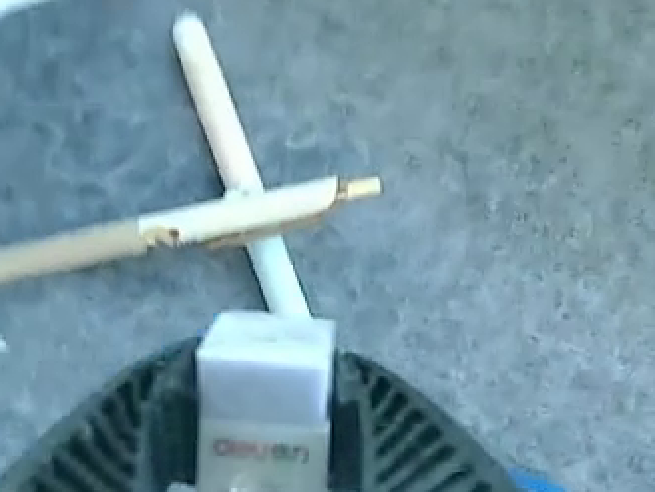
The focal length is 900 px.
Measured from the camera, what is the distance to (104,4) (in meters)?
0.308

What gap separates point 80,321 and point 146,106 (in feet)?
0.247

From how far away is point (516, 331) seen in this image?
0.309 meters

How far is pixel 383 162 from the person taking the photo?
314 mm

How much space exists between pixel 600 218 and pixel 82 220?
18.0cm

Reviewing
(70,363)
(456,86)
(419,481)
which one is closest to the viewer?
(419,481)

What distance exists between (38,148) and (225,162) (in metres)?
0.062

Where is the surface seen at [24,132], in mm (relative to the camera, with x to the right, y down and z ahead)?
(-100, -38, 295)

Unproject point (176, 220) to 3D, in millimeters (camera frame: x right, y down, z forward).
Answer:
(-47, -8, 280)

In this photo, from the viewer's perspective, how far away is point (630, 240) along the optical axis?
0.323 meters

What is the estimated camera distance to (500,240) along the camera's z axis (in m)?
0.315

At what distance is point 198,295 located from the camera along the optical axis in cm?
29.4

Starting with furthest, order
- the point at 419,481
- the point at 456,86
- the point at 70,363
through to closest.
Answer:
the point at 456,86, the point at 70,363, the point at 419,481

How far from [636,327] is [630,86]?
0.091 metres

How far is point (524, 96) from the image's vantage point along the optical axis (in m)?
0.328

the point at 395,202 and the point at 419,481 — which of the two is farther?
the point at 395,202

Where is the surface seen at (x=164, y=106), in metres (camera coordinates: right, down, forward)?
(-0.056, -0.048, 0.304)

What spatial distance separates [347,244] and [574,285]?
0.081 metres

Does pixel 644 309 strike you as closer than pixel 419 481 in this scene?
No

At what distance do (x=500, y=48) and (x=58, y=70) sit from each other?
0.521 feet

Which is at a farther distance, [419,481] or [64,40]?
[64,40]

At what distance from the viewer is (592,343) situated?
31.2 centimetres

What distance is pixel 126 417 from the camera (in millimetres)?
112
